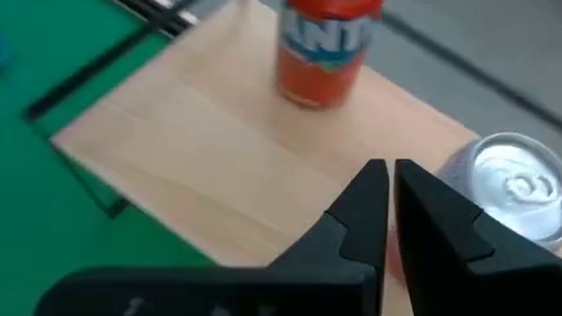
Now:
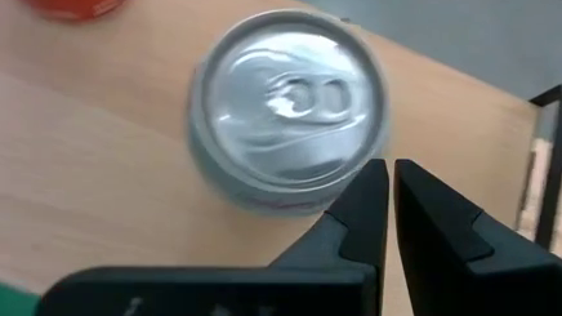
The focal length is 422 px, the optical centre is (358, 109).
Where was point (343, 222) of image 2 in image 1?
on the gripper
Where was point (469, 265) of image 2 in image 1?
on the gripper
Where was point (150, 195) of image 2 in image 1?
hidden
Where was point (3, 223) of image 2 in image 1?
[247, 238]
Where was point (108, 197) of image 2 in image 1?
hidden
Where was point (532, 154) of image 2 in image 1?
out of view
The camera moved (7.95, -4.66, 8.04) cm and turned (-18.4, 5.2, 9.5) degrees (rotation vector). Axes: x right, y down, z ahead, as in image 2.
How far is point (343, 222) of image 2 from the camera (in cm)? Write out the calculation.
Match in image 1: it moves with the camera, so can't triangulate
Estimated depth ≈ 7.1 cm
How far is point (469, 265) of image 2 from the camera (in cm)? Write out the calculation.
Match in image 1: it moves with the camera, so can't triangulate
Estimated depth ≈ 5.9 cm
